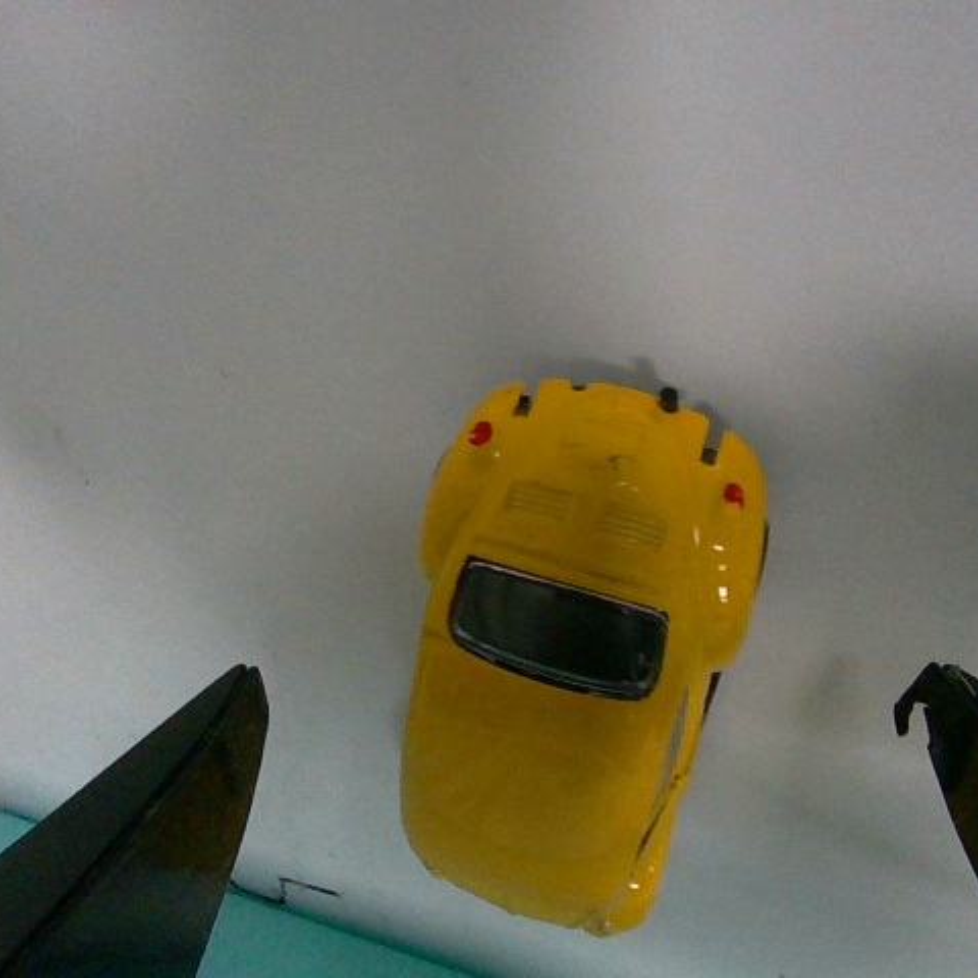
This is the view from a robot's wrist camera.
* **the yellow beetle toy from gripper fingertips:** 0.3 inches
